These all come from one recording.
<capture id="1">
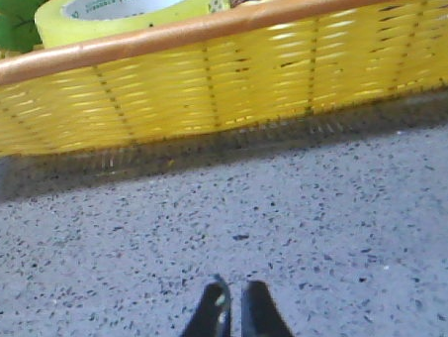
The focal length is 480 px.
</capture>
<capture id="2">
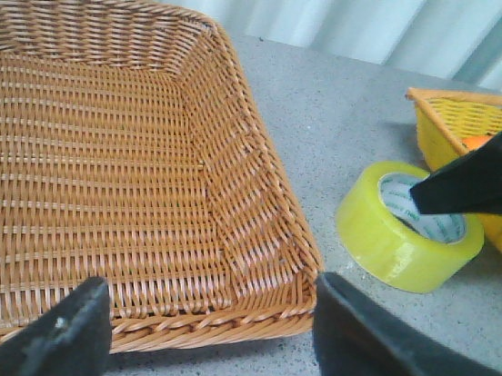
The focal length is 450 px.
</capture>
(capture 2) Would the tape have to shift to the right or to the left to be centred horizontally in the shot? left
